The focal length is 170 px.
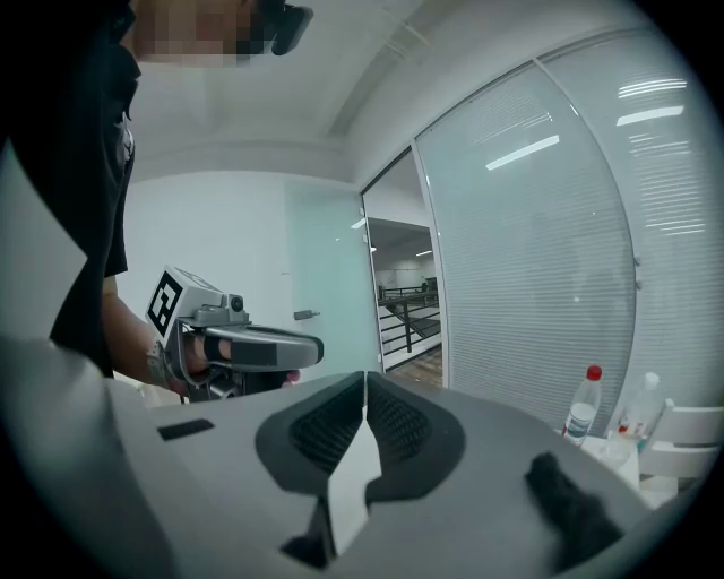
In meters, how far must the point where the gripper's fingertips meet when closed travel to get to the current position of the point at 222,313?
0.159

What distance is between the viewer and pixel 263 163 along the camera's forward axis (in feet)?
4.929

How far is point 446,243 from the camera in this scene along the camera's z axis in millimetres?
1121

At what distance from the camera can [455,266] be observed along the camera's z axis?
1.080 m

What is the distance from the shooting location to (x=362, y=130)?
1.713 m

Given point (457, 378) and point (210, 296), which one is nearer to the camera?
point (210, 296)

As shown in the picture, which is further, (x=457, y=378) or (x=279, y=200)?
(x=279, y=200)

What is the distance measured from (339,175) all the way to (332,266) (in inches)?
48.82

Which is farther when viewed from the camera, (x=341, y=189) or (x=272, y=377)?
(x=341, y=189)

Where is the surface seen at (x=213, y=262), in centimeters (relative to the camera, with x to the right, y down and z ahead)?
(-133.7, -23.2, 122.2)

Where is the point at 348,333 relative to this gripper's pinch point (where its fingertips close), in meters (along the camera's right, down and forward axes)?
(-0.149, 0.418, 1.679)

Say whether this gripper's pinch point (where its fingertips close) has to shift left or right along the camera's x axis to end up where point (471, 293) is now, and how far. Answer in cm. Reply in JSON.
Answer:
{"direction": "right", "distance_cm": 70.2}

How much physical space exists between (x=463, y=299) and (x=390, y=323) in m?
1.750

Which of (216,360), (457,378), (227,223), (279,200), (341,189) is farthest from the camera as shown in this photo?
(341,189)

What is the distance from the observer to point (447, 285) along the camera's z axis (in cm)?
114.9

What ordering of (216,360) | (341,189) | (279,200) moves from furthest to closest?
(341,189), (279,200), (216,360)

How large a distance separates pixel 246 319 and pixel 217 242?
1643mm

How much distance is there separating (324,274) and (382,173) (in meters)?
1.260

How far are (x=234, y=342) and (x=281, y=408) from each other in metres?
0.112

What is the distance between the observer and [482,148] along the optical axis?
2.479 feet

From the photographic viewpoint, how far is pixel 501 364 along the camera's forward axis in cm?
82.1

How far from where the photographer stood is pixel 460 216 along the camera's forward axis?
3.257 feet

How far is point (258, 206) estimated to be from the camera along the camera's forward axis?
4.721ft

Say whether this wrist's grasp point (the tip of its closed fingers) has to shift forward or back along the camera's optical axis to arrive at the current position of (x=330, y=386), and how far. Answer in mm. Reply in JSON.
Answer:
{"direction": "back", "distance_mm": 26}

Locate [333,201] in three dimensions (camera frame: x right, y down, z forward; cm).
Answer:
(-34.9, -100.2, 182.0)

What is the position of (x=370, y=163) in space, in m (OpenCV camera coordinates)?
(0.078, -1.432, 1.689)

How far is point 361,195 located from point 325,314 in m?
1.533
